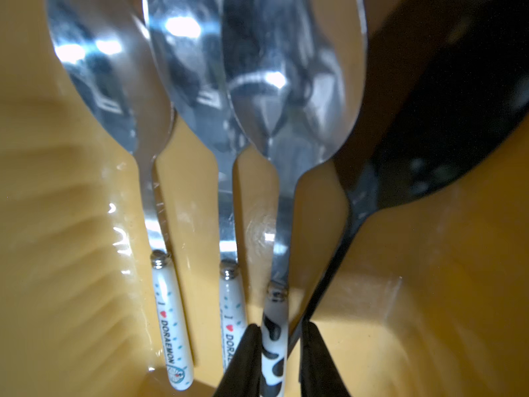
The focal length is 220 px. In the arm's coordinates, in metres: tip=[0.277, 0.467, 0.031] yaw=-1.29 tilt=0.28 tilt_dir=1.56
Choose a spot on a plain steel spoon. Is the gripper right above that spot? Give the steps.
Plain steel spoon: at (183, 22)
Spot straight below the gripper: (279, 330)
Error right in the image ~ -0.027 m
Error up in the image ~ 0.102 m
Image right, in the arm's axes = (cos(yaw), sin(yaw)) = (cos(-1.29), sin(-1.29)) = (0.277, -0.961)
Image up, in the arm's axes = (-sin(yaw), cos(yaw)) = (0.961, 0.277)
Move = error right * image right + error up * image up = -0.027 * (0.277, -0.961) + 0.102 * (0.961, 0.277) = (0.091, 0.054) m
Target = tip + move = (0.277, 0.467) + (0.091, 0.054) = (0.368, 0.521) m
Length of the move = sqrt(0.091**2 + 0.054**2) = 0.106 m
Lined up (within 0.02 m)? 0.106 >= 0.02, so no
